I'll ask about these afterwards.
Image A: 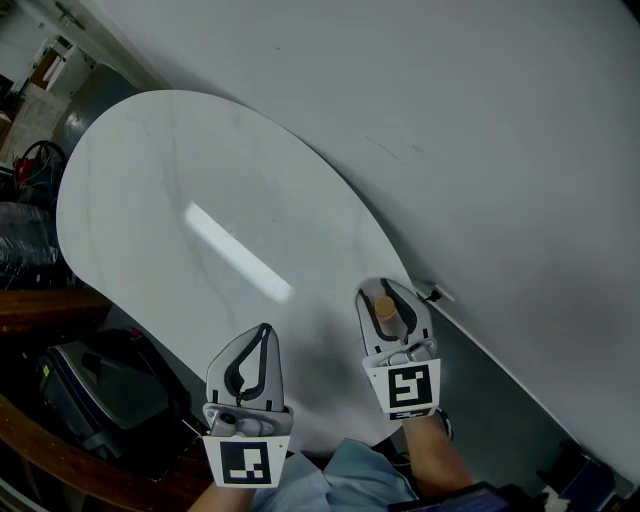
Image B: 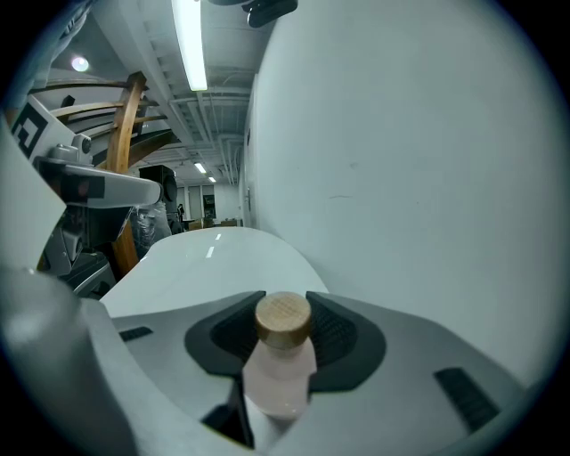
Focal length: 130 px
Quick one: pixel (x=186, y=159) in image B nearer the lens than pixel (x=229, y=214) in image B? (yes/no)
yes
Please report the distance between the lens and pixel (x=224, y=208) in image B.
I'd estimate 336 cm.
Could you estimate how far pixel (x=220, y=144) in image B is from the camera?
Pixel (x=220, y=144) in image B sits about 178 cm away.
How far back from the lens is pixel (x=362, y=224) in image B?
Maybe 17 cm.
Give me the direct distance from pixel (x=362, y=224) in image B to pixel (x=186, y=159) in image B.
Just about 337 cm.
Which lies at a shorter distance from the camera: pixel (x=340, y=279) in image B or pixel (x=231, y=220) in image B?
pixel (x=340, y=279) in image B
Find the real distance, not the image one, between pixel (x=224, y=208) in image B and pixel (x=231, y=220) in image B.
It comes to 35 cm.
